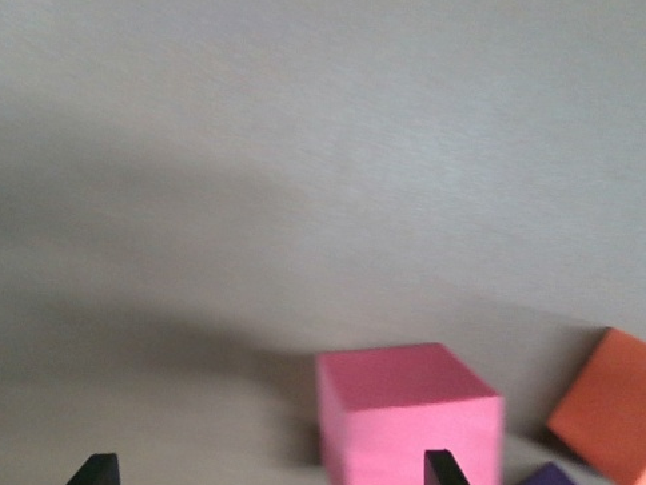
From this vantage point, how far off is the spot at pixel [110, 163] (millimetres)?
211

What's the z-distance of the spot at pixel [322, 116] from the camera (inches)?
8.7

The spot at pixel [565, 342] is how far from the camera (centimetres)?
25.2

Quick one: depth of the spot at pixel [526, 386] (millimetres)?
253

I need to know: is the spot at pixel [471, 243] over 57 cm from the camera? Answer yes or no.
no

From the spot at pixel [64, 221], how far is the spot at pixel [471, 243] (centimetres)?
17.8

